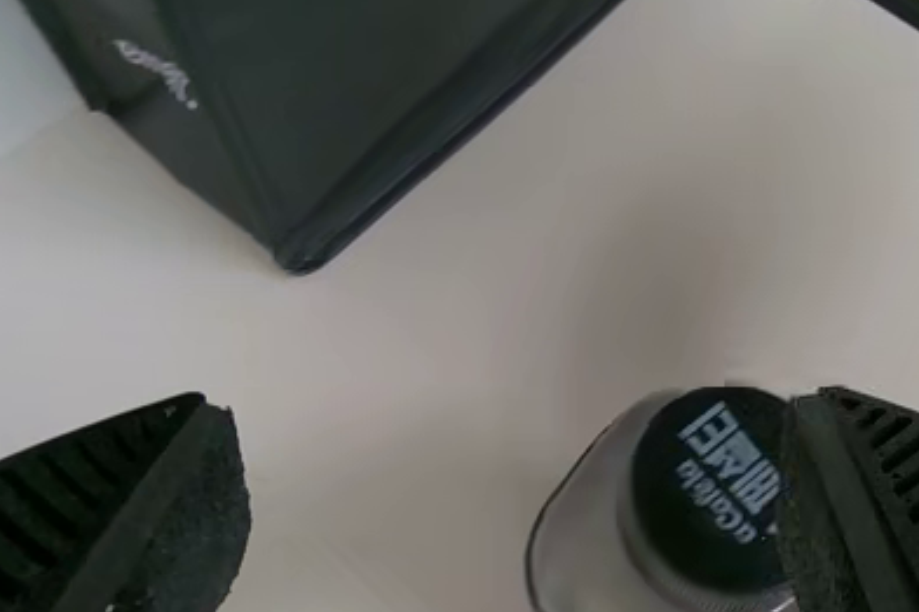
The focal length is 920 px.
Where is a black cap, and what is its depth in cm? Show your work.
Location: (706, 472)
Endpoints: (707, 388), (709, 587)
Size in the image = sqrt((709 - 707)^2 + (587 - 388)^2) = 199 px
True size: about 3.9 cm
Depth = focal length * true size / size in the image = 920 * 3.9 / 199 = 18.0 cm
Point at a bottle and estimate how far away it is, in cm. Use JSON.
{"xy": [659, 594], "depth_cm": 17.9}
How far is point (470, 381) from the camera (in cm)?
34.0
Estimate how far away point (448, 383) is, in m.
0.34
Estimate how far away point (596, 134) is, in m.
0.39
